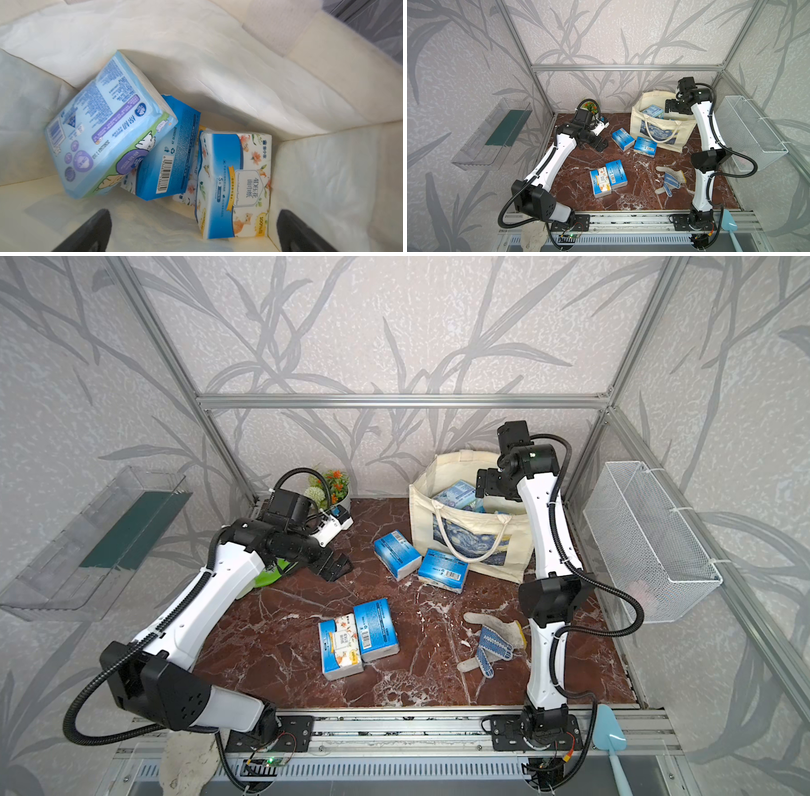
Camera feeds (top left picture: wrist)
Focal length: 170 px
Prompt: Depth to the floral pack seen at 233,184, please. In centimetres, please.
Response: The depth is 22.4 cm.

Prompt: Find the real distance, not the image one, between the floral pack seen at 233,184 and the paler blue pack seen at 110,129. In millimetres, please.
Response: Approximately 160 mm.

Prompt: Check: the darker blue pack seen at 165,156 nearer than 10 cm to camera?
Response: No

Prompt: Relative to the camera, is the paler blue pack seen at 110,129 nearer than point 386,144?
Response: No

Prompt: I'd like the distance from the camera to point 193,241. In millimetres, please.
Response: It's 222 mm away.

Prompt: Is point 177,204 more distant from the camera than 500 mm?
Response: No

